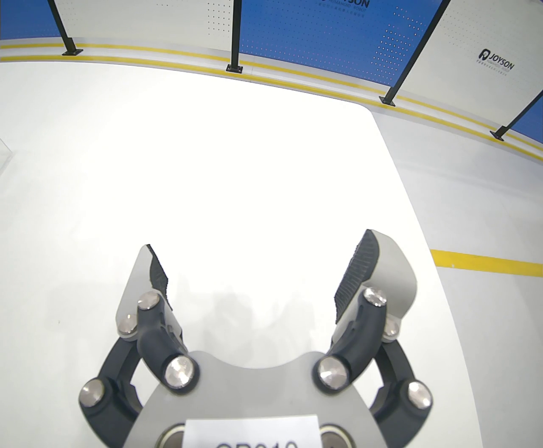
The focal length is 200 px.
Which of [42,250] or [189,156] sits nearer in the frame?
[42,250]

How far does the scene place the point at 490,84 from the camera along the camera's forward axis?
1.716 meters

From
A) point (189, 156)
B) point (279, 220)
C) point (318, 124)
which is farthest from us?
point (318, 124)

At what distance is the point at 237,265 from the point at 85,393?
0.150 metres

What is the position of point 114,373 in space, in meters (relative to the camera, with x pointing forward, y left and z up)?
(0.065, 0.051, -0.053)

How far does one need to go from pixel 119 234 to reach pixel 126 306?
0.153 metres

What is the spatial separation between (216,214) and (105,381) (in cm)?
18.0

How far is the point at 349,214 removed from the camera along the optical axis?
0.883 feet

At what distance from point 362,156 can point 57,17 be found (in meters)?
1.894

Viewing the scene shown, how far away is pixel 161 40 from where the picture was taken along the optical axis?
137.1 centimetres

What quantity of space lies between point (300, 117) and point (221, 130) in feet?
0.490

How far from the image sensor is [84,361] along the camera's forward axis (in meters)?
0.142

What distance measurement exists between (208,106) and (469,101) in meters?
2.713

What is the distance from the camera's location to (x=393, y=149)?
1627mm

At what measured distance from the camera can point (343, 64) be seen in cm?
173.7

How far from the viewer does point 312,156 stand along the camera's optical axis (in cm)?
32.2

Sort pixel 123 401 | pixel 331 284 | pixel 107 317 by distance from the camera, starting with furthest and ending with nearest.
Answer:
pixel 331 284
pixel 107 317
pixel 123 401

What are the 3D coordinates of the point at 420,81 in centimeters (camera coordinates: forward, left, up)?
(180.6, -137.4, 119.5)

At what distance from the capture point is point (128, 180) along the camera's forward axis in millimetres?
238

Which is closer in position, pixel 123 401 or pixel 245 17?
pixel 123 401

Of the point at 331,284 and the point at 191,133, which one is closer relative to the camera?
the point at 331,284

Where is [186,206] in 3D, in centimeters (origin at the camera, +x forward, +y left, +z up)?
(23.3, 9.1, 0.9)

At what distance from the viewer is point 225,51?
158.4 centimetres
